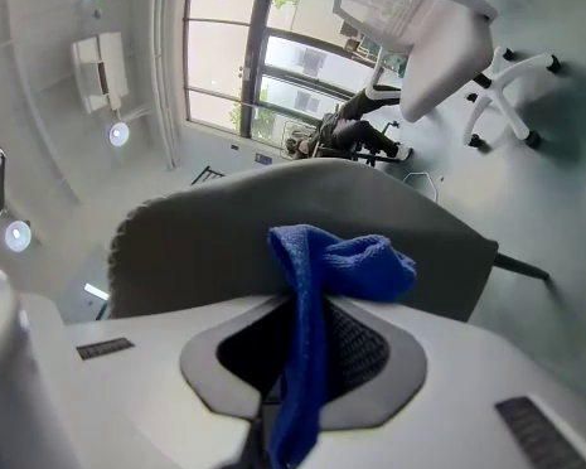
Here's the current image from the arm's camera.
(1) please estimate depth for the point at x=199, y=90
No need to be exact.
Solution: 12 feet.
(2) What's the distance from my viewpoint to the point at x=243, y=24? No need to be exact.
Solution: 8 feet.
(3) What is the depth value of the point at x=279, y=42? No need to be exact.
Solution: 9 feet.
